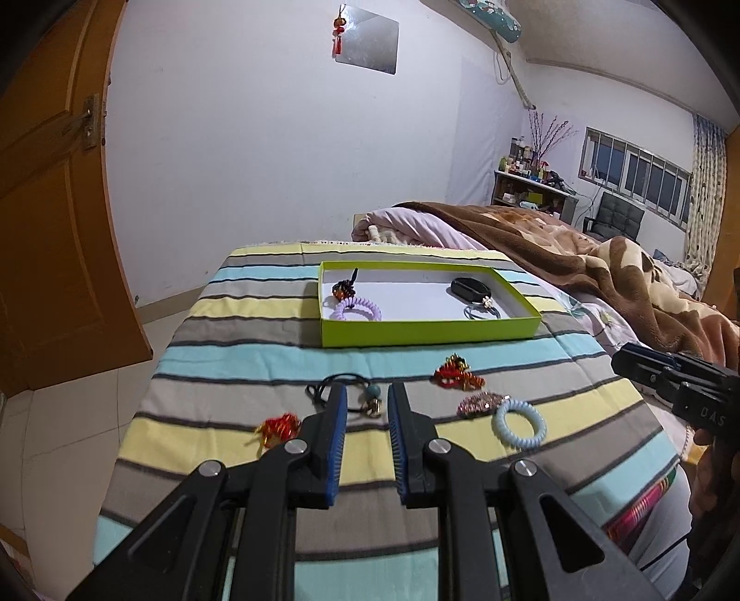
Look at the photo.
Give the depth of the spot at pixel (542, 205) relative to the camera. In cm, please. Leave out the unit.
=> 206.5
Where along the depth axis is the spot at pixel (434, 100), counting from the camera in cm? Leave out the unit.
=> 139.6
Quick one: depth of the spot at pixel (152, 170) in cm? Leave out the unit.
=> 81.5
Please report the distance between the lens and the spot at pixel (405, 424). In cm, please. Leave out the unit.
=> 9.2
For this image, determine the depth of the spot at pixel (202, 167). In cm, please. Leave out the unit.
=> 95.1
